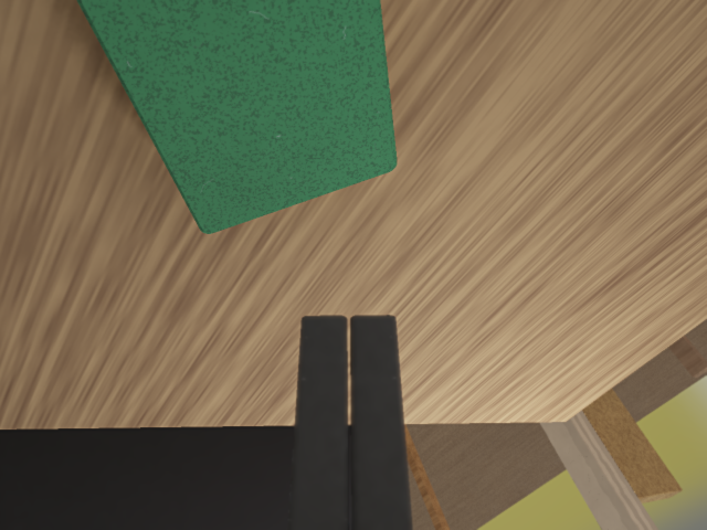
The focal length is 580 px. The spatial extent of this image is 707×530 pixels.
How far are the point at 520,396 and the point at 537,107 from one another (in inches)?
12.32

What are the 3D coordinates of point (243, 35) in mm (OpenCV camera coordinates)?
(-29, -60, 150)

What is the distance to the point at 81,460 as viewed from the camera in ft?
1.903

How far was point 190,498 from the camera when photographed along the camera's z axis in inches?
24.22

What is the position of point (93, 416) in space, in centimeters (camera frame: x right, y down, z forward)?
(-13.7, 8.0, 30.4)

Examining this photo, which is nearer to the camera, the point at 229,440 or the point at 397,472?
the point at 397,472

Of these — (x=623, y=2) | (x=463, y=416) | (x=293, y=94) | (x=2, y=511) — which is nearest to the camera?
(x=293, y=94)

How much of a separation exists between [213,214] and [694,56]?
0.217 m

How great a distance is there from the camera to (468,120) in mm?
236

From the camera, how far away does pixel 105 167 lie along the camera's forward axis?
0.645ft

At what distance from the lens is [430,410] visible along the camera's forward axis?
448mm

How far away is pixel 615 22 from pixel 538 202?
0.094 meters

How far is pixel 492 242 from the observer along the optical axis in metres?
0.306

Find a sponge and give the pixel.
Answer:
(254, 96)

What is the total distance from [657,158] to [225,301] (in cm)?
23.1

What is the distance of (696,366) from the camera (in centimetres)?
221.2

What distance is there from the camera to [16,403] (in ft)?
0.902
